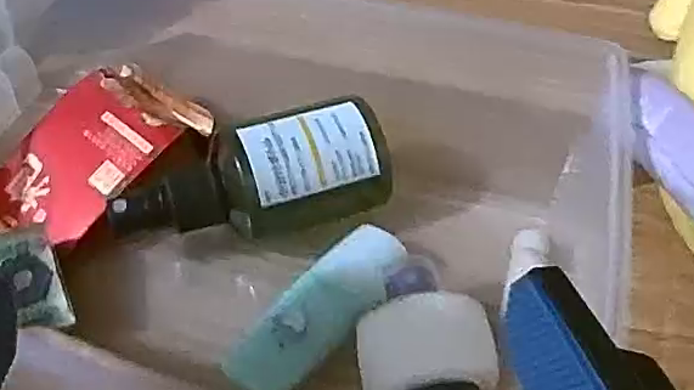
Seen from the reverse side of a transparent slide of this photo, which side of the red packet at (97, 137) is the dark green bottle at (293, 170) on: left or right?
Answer:
left
From the camera's viewpoint, would 'go left of the dark green bottle at (293, 170)' be a good hint for finding the red packet at (97, 137)?
Answer:
yes
